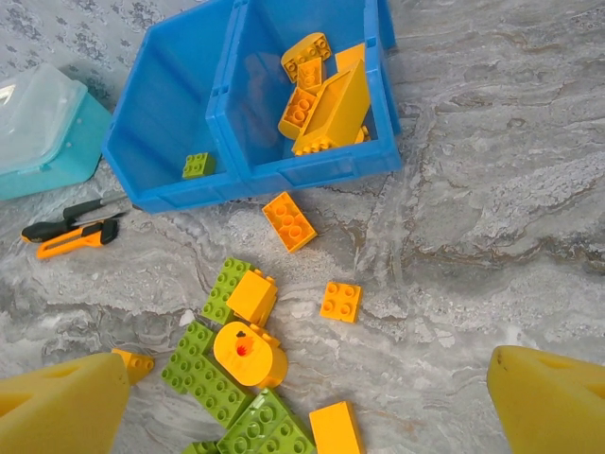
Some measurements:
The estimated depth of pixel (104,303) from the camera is 0.45 metres.
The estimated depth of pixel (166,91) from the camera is 0.49 metres.
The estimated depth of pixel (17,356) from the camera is 0.48 metres.
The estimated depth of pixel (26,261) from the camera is 0.56 metres.
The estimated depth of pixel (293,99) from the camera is 0.43 metres.
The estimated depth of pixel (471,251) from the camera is 0.30 metres.
